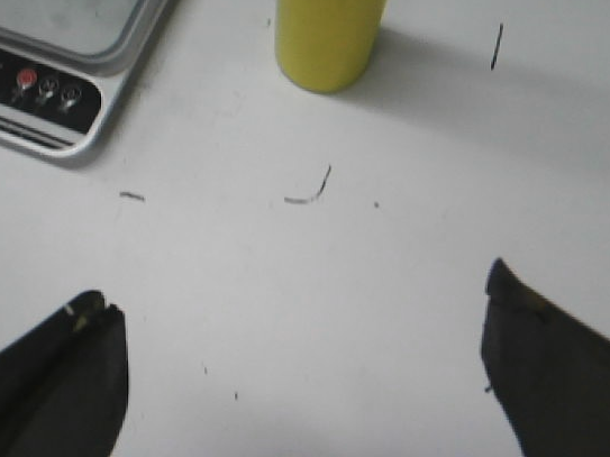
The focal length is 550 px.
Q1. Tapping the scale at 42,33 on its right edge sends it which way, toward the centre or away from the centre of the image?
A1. away from the centre

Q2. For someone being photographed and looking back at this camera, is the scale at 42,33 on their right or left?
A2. right

